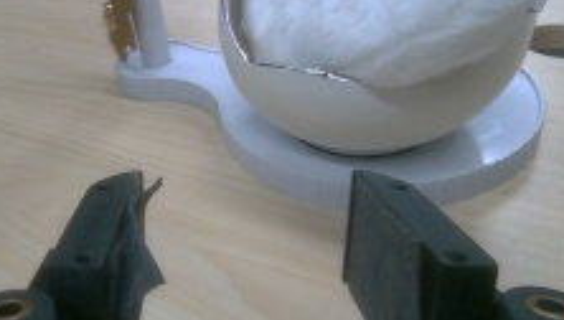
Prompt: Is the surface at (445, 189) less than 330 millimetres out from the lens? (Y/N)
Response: Y

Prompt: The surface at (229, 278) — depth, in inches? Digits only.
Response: 9.0

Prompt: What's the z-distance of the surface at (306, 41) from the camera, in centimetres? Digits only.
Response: 22.3

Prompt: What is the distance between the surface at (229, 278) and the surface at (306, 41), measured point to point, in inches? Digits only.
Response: 4.0

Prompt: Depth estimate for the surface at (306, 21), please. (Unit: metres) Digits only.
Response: 0.225

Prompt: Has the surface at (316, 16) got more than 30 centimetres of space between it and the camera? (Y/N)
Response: N

